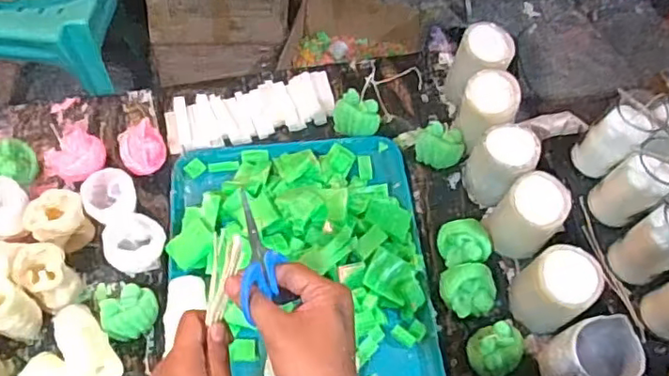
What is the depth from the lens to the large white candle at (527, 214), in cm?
79.9
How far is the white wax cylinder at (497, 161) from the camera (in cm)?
83.4
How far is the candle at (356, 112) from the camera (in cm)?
89.9
